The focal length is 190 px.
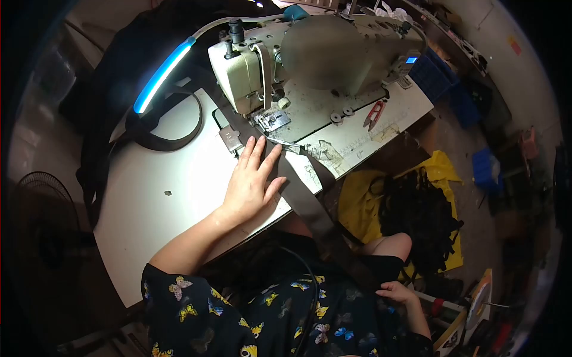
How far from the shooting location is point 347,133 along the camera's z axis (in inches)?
16.18

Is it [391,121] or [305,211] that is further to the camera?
[391,121]

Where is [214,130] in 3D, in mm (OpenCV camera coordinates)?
(-171, -131, 386)

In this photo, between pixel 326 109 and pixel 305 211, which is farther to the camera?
pixel 326 109

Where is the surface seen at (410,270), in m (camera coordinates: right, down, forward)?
(0.912, 0.625, 1.047)

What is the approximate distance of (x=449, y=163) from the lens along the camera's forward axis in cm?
126.3

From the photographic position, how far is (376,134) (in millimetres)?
420

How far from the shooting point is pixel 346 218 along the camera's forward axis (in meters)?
1.109

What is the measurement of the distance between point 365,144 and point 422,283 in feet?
4.604

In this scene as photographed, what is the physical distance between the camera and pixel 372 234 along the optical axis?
3.503ft

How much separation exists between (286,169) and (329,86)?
254mm

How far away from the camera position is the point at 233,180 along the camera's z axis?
0.340 meters

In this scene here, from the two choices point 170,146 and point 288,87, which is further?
point 288,87

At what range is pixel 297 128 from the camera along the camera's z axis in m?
0.403

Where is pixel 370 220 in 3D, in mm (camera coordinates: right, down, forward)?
(537, 215, 1103)

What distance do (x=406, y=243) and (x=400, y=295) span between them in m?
0.257

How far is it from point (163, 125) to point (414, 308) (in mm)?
873

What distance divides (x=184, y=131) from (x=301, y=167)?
1.044 ft

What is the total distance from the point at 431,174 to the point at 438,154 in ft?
0.814

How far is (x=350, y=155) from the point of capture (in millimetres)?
402

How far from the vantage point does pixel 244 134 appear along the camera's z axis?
37.9 centimetres
